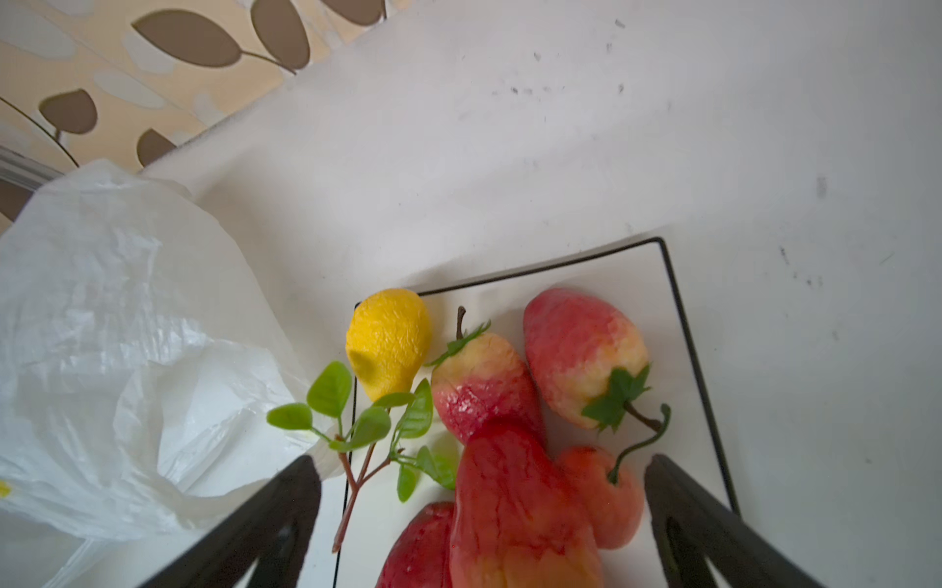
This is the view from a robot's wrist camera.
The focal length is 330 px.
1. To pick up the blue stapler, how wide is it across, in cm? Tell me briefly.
No blue stapler in view, so I can't say.
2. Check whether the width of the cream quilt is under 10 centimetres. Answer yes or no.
I can't spot any cream quilt.
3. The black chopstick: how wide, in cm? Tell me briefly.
I don't see any black chopstick in this image.
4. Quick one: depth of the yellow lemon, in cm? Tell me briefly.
It's roughly 19.0 centimetres from the lens.
